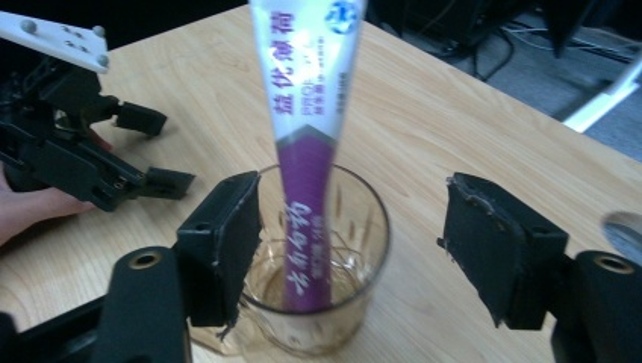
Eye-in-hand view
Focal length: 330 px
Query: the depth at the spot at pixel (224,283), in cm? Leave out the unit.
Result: 7.1
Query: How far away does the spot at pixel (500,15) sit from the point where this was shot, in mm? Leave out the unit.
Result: 1527
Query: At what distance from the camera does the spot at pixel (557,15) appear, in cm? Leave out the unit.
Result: 135.8
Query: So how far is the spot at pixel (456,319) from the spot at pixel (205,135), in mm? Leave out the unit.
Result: 274
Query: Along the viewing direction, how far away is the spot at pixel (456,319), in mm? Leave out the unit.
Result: 216
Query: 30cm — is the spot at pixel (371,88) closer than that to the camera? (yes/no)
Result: no
